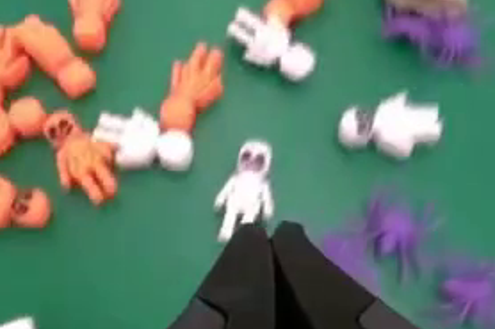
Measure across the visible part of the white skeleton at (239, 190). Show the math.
Physical span ≈ 1.7 cm
Edges: (219, 191), (270, 189)
Span in the image = √((270 - 219)² + (191 - 189)²) = 51 px
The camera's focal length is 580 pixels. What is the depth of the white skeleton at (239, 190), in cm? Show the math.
Distance from the camera = focal length · physical span / span in the image = 580 · 1.7 / 51 = 19.3 cm
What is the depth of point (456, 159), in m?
0.205
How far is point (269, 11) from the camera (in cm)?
22.2
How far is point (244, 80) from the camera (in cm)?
21.9
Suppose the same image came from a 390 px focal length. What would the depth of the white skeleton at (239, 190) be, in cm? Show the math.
Distance from the camera = focal length · physical span / span in the image = 390 · 1.7 / 51 = 13.0 cm
